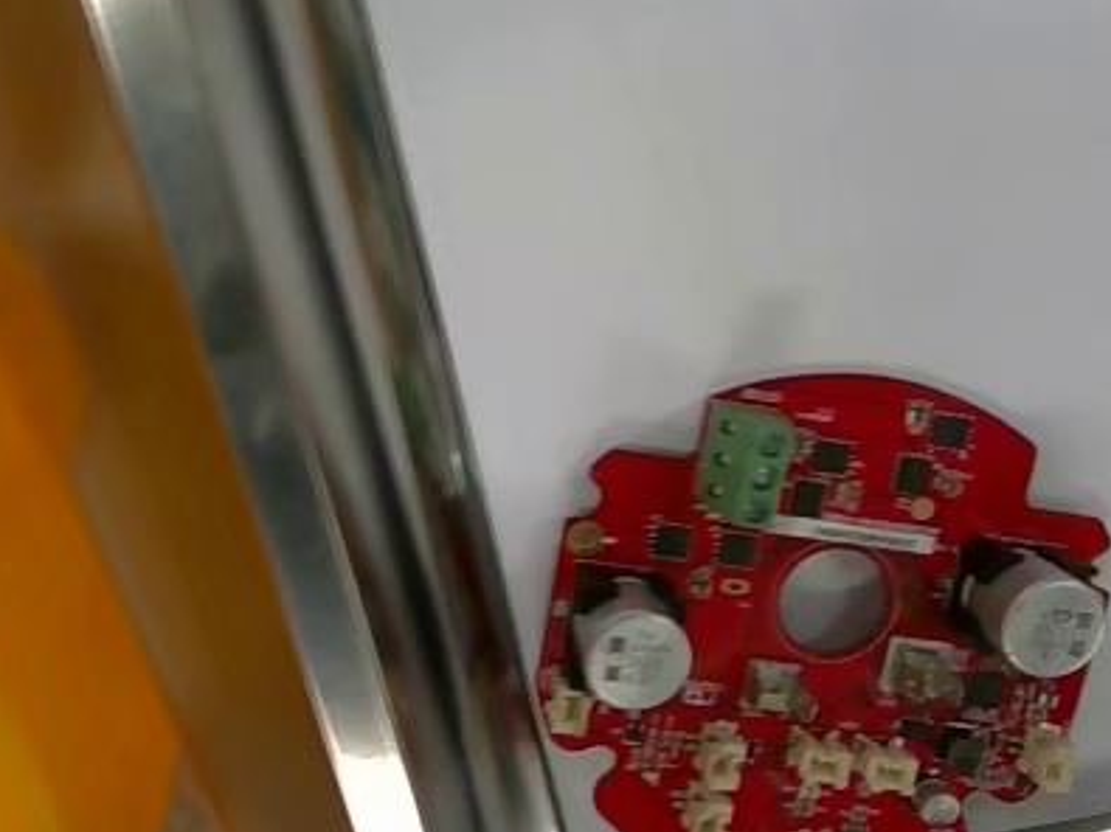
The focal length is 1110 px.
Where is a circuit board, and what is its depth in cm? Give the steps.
Pixel: (822, 631)
Opposite edges: (548, 619), (1097, 640)
Apparent size = √((1097 - 548)² + (640 - 619)²) = 549 px
True size ≈ 8.2 cm
Depth = focal length · true size / apparent size = 1110 · 8.2 / 549 = 16.6 cm
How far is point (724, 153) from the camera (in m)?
0.160
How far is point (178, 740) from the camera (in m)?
0.192
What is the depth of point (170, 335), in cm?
17.0
